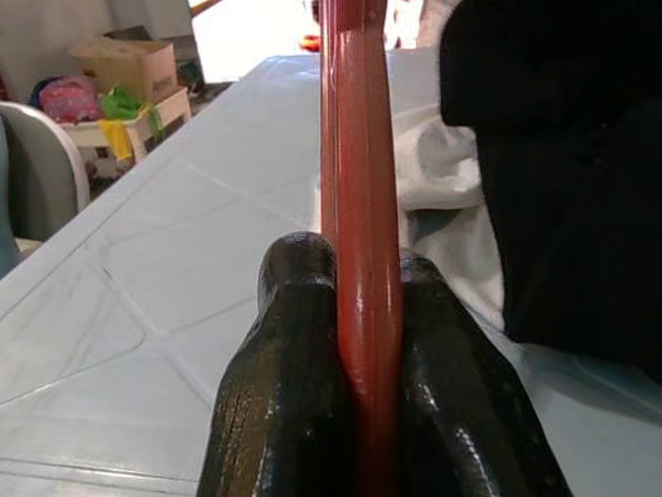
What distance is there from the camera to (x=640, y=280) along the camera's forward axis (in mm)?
167

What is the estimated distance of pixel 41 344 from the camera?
0.248 m

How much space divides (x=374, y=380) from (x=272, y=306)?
0.018m

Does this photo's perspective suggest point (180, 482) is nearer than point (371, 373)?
No

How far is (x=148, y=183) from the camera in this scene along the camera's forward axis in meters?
0.405

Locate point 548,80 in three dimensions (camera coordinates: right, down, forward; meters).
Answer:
(0.097, -0.075, 0.225)

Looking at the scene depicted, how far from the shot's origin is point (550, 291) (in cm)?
18.6

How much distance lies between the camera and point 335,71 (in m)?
0.086

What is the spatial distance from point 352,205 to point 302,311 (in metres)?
0.017

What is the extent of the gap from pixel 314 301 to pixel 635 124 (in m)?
0.175

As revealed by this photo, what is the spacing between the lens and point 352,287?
0.224 feet

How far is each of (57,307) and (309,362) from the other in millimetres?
258

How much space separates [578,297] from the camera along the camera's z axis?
18.0 cm

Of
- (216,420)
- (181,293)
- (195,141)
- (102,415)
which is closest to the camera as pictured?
(216,420)

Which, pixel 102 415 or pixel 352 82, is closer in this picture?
pixel 352 82

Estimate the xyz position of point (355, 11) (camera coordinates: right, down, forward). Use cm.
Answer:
(0.4, -4.1, 8.7)

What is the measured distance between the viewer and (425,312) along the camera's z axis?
2.73 inches

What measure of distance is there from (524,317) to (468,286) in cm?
3.3

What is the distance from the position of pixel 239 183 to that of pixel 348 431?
33.9cm

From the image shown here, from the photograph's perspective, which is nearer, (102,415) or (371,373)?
(371,373)

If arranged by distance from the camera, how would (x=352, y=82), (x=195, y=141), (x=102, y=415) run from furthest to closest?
(x=195, y=141), (x=102, y=415), (x=352, y=82)

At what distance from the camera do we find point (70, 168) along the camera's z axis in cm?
65.9

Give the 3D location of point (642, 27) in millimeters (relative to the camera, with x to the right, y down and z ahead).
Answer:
(123, -87, 200)
